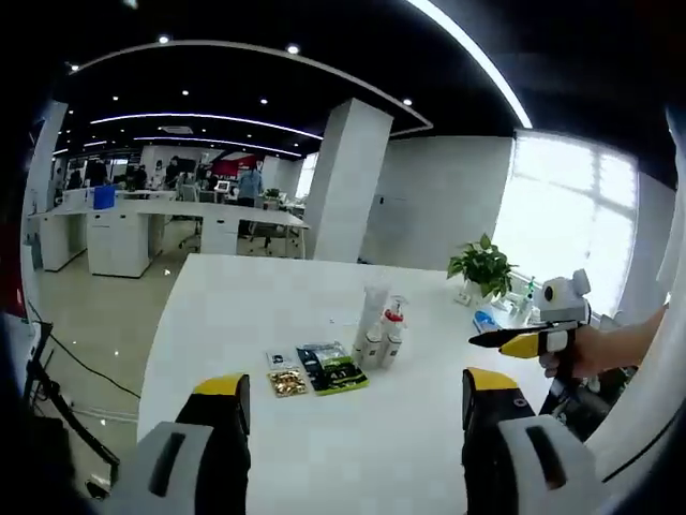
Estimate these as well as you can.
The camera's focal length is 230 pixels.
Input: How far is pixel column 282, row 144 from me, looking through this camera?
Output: 16.8 feet.
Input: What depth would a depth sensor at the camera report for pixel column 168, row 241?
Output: 9.3 feet.
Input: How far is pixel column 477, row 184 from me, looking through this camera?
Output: 7.8 feet.
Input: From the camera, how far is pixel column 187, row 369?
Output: 1.0 feet.
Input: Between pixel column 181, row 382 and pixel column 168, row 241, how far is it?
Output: 12.5 feet.
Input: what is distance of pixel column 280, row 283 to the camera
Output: 2.7 feet.
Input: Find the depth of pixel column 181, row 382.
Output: 0.9 feet.
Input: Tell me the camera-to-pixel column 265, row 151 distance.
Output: 17.1 feet.
